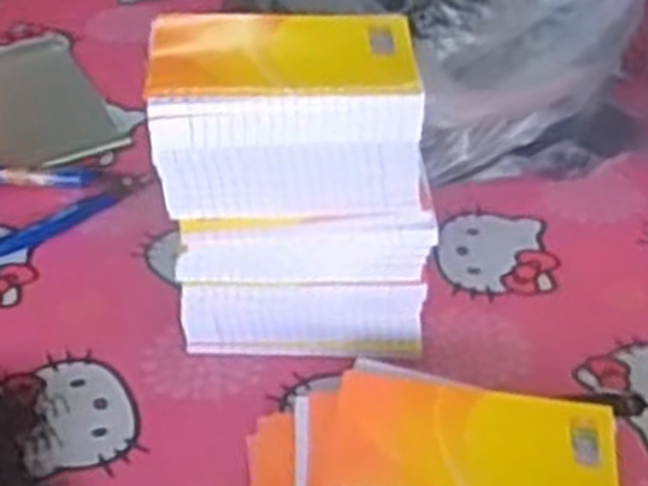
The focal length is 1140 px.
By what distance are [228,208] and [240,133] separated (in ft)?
0.170

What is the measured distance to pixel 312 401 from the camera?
55.7cm

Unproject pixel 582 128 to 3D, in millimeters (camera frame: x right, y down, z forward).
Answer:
(175, -78, 775)

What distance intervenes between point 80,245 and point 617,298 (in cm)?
32.9

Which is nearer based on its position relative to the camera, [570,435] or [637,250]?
[570,435]

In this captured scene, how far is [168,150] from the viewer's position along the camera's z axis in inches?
21.54

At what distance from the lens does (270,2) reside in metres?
0.715

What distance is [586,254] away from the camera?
71.0 cm

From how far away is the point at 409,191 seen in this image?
0.582 meters

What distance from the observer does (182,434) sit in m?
0.599

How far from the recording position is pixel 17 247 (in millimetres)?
714

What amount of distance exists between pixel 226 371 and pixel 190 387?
2.2cm

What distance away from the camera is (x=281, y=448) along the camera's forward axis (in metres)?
0.545

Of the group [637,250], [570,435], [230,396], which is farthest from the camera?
[637,250]

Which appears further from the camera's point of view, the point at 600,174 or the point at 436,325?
the point at 600,174

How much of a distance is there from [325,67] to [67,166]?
0.915 ft

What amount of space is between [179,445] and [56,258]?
6.85 inches

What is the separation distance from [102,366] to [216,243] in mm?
103

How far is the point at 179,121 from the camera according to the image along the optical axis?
1.763 ft

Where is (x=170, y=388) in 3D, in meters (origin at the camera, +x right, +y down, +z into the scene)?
(-0.084, 0.079, 0.622)

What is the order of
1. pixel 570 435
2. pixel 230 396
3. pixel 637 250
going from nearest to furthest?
1. pixel 570 435
2. pixel 230 396
3. pixel 637 250

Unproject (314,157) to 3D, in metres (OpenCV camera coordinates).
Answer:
(-0.005, -0.042, 0.564)
